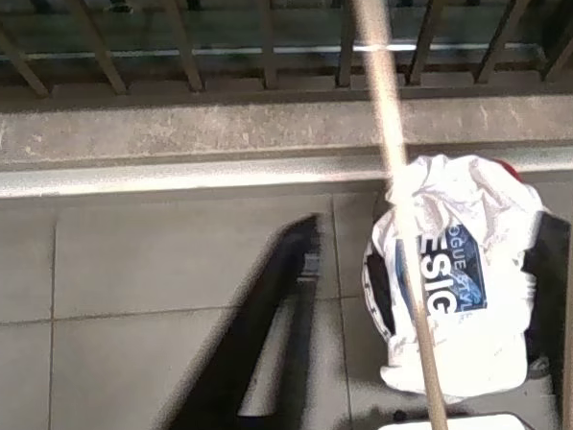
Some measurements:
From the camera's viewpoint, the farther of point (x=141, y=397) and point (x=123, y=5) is point (x=141, y=397).
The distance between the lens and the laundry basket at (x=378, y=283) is 101 centimetres.
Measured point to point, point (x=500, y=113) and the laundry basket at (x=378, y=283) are 43 centimetres apart.
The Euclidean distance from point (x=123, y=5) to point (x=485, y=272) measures 66 centimetres.
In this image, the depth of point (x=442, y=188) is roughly 98 centimetres.
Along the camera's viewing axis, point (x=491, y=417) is 102 centimetres out.
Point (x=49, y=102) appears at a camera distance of 115 centimetres.
